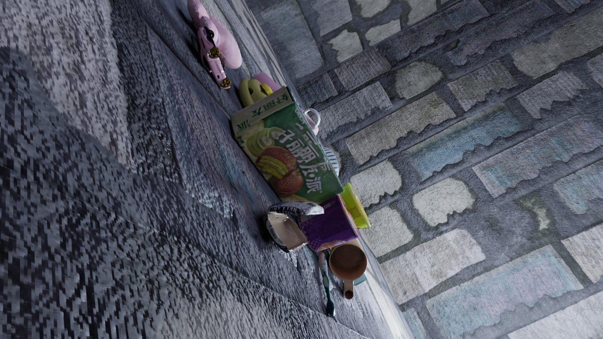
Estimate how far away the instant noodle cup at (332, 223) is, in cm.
87.0
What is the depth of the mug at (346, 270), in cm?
99.5
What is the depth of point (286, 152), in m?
0.746
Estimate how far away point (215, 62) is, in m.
0.730
